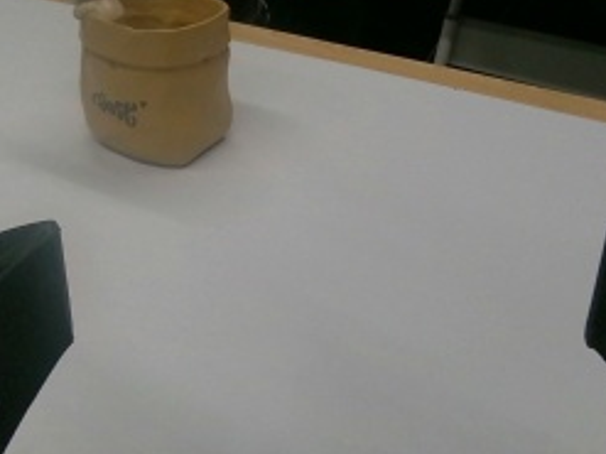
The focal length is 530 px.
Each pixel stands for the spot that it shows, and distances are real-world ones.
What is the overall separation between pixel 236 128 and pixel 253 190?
0.07 meters

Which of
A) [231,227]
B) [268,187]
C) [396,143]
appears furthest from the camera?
[396,143]

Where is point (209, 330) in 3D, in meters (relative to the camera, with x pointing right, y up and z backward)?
(-0.036, -0.040, -0.205)

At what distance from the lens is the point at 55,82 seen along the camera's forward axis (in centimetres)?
36.6

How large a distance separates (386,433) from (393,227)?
11.1 cm

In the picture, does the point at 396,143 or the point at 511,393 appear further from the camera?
the point at 396,143

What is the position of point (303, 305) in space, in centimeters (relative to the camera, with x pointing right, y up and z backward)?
(0.0, -3.2, -21.8)

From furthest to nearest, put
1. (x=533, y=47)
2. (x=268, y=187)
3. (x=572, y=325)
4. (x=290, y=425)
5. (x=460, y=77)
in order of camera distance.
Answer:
(x=533, y=47) → (x=460, y=77) → (x=268, y=187) → (x=572, y=325) → (x=290, y=425)

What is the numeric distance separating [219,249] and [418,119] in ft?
0.60

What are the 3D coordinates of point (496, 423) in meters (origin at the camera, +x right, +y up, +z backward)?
(0.065, -0.066, -0.182)

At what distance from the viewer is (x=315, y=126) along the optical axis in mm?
338

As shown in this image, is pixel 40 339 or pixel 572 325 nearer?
pixel 40 339

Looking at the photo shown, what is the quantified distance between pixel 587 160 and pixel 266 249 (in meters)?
0.21

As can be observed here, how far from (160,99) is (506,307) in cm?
18.7

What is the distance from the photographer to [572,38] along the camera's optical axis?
4.889ft

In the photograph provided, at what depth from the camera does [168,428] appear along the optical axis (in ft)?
0.56

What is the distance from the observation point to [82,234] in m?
0.24

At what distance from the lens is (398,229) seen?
0.858 feet

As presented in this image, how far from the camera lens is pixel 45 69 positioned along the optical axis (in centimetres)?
38.2

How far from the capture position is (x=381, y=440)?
17.4 cm

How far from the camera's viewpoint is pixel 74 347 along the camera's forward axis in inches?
7.60

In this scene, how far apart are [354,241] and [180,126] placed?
10.9 cm
